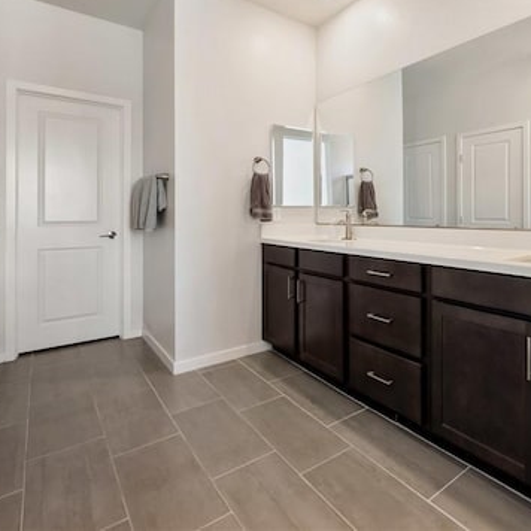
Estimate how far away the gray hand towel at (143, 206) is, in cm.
278.1
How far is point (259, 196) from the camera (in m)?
2.816
